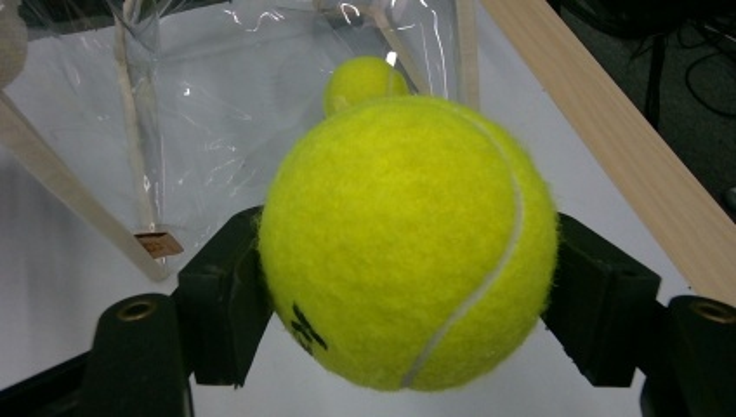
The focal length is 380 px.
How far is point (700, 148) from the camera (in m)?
1.142
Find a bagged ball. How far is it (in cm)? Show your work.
Position in the image: (365, 80)
Endpoints: (325, 91), (397, 71)
Apparent span = √((397 − 325)² + (91 − 71)²) = 75 px
Real span ≈ 5.4 cm
Depth = focal length × real span ÷ apparent span = 380 × 5.4 ÷ 75 = 27.4 cm
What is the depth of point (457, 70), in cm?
25.1
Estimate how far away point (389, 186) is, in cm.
6.4
